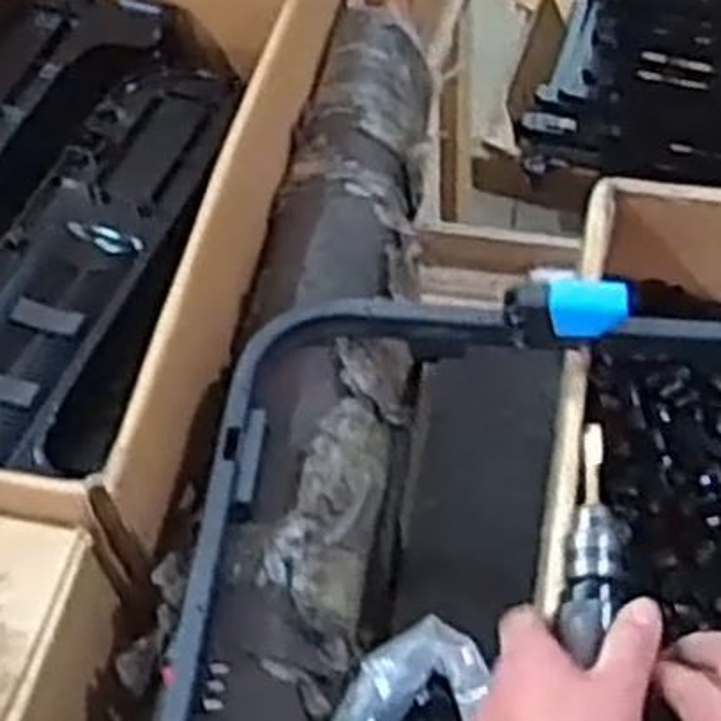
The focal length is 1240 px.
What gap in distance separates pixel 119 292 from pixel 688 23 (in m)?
1.264

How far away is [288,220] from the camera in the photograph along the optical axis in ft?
3.280

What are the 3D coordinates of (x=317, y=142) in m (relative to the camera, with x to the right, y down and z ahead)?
(-0.033, -0.177, 1.034)

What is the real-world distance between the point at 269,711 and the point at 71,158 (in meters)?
0.551

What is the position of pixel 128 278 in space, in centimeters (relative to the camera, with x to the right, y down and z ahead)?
(-18.4, -6.5, 103.9)

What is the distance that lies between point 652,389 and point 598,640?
0.440 meters

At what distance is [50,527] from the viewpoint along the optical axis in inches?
31.57

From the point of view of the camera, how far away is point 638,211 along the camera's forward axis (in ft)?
3.328

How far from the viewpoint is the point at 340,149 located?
1031mm

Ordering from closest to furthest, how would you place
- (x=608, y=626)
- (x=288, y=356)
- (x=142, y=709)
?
(x=608, y=626), (x=142, y=709), (x=288, y=356)

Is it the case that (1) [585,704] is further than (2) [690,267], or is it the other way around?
(2) [690,267]

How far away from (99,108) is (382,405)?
42.3cm

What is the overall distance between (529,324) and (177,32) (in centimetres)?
50.5

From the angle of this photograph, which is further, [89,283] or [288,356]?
[89,283]

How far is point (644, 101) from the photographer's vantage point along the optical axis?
2048 mm

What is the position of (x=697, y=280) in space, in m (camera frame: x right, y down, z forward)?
(0.296, -0.071, 1.070)

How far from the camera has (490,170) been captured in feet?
6.585

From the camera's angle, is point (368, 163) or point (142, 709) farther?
point (368, 163)

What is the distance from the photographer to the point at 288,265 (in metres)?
0.974

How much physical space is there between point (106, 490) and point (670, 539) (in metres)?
0.451

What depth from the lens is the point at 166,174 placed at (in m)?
1.119

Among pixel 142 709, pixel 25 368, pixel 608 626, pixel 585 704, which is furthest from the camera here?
pixel 25 368

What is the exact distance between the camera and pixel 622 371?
1054mm
